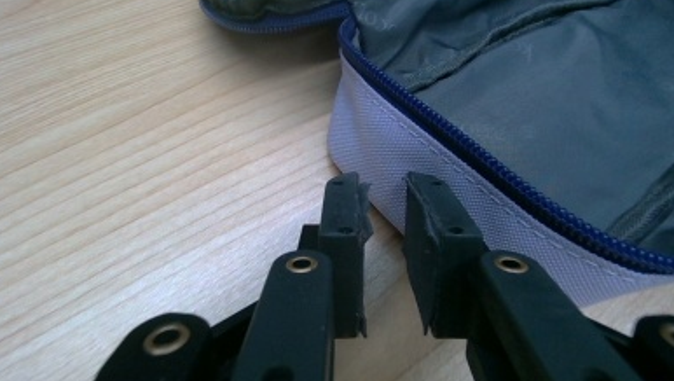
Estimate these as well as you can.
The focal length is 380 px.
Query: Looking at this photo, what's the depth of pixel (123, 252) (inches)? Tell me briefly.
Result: 4.7 inches from the camera.
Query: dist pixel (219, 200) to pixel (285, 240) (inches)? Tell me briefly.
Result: Looks like 1.1 inches.
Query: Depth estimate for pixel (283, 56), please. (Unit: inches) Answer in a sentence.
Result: Pixel (283, 56) sits about 6.7 inches away.
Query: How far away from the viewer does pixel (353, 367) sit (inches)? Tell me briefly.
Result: Around 4.1 inches.
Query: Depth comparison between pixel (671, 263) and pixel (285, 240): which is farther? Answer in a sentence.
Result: Pixel (285, 240) sits farther back.
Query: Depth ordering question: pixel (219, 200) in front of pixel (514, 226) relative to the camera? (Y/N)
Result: N
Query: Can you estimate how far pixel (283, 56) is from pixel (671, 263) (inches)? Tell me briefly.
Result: About 6.0 inches, straight-line.
